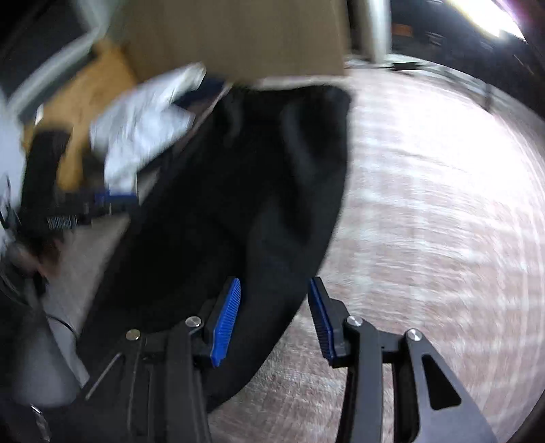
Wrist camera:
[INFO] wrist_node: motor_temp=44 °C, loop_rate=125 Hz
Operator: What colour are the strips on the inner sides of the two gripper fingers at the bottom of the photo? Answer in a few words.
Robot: Bright blue
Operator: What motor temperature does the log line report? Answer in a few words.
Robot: 44 °C
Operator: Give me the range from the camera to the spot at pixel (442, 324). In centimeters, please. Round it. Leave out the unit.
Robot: 10
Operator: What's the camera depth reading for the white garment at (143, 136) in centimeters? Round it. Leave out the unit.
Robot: 20
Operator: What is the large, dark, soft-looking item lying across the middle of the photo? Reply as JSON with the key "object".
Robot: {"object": "piece of black fabric"}
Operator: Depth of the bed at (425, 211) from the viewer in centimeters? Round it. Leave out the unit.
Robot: 15
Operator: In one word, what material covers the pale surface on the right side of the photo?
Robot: Cloth
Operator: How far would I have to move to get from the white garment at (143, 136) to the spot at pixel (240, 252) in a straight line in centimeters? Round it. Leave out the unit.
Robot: 20
